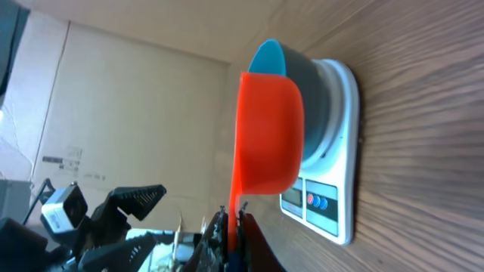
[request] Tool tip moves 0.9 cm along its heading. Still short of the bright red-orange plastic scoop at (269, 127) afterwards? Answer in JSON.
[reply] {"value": true}
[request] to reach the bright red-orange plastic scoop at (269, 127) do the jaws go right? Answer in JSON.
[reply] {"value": true}
